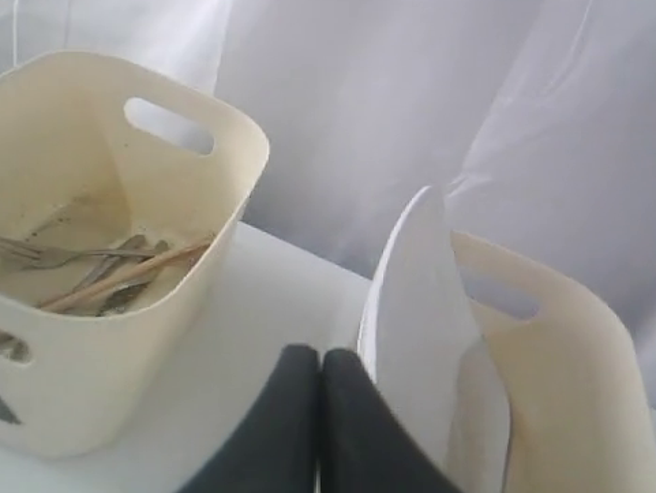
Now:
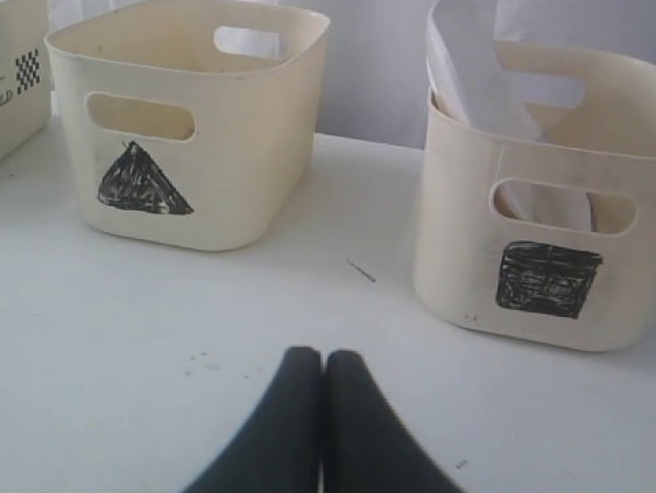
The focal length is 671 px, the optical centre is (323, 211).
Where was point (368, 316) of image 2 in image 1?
out of view
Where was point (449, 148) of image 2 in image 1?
out of view
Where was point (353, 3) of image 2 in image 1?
[311, 86]
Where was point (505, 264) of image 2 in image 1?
out of view
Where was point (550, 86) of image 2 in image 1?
[506, 287]
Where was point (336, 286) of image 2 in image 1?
out of view
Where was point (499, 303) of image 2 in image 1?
out of view
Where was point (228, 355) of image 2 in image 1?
out of view
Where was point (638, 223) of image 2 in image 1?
out of view
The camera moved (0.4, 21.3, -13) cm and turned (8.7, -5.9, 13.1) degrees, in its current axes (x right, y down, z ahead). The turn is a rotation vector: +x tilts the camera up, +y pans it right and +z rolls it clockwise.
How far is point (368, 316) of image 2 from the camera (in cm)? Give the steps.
In image 1: out of view, so can't triangulate
Depth by eye ≈ 47.5 cm
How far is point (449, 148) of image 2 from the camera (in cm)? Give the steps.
In image 1: out of view, so can't triangulate
Depth by eye ≈ 42.0 cm
